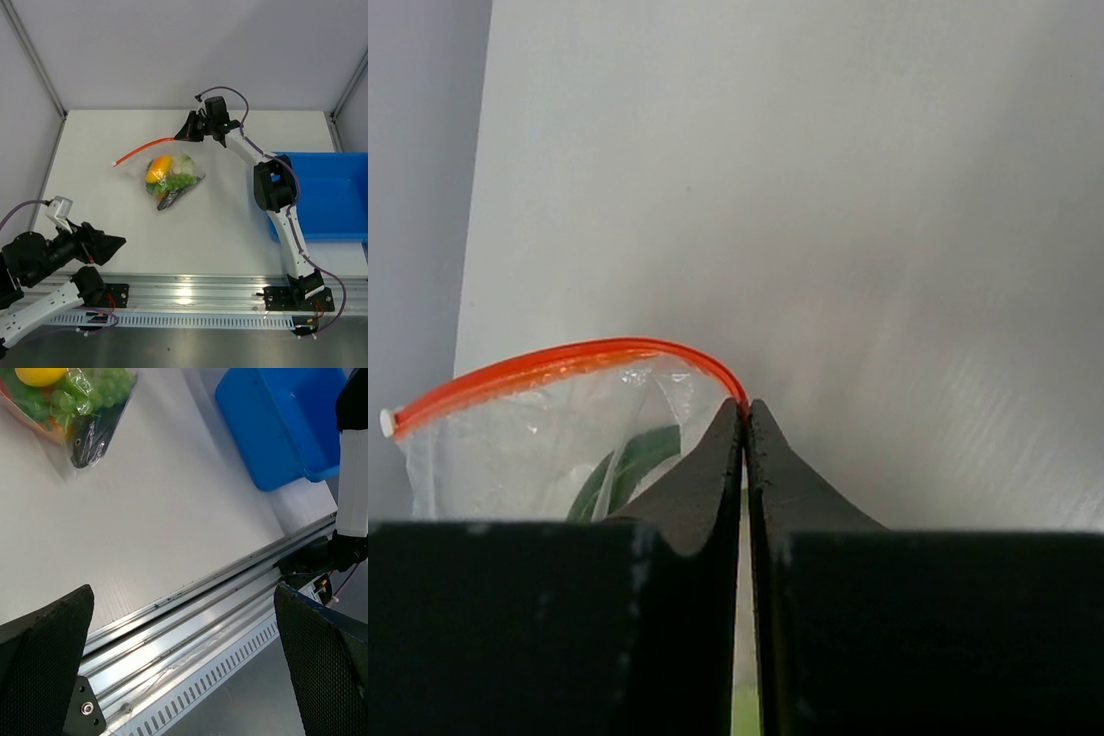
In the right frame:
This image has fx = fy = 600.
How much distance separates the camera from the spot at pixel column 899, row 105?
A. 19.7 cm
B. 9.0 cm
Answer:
A
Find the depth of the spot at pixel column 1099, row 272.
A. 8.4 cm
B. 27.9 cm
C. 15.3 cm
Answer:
C
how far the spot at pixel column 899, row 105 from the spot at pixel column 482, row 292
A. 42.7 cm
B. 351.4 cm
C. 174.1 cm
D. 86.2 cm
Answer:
A
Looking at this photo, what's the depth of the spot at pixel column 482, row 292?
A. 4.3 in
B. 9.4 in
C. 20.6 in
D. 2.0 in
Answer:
C
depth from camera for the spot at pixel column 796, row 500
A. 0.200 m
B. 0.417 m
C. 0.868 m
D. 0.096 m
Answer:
D
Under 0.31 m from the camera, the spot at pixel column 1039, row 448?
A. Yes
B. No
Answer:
A
